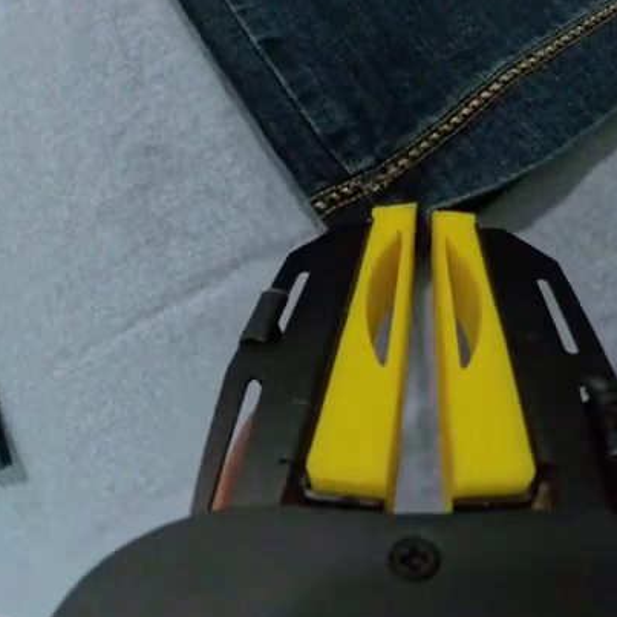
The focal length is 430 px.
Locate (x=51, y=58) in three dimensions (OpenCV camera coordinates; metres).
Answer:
(-0.189, -0.156, 0.242)

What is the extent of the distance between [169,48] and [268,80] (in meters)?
0.075

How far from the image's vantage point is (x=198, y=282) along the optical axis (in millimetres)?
239

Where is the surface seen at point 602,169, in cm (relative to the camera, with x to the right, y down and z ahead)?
(16.7, -7.6, 19.7)

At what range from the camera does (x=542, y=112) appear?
0.631 ft

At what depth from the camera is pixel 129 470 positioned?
0.259 metres

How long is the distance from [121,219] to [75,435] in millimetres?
140

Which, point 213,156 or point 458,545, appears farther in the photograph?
point 213,156

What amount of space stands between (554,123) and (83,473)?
361 mm

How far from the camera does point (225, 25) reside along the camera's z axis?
215mm

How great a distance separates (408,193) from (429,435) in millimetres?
132

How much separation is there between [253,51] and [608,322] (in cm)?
26.0

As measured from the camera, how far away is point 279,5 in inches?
8.28

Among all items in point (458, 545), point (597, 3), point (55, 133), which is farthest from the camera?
point (55, 133)

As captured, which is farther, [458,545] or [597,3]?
[597,3]

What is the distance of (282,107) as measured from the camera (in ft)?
0.702

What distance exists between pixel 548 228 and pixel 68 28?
34.1 centimetres

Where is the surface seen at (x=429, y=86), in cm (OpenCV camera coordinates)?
(6.2, -11.8, 20.2)

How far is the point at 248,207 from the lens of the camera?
231mm

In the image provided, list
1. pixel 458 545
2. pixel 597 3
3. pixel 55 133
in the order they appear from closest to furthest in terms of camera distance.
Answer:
1. pixel 458 545
2. pixel 597 3
3. pixel 55 133

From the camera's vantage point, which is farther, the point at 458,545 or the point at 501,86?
the point at 501,86

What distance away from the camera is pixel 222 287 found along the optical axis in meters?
0.237

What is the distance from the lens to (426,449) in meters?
0.232
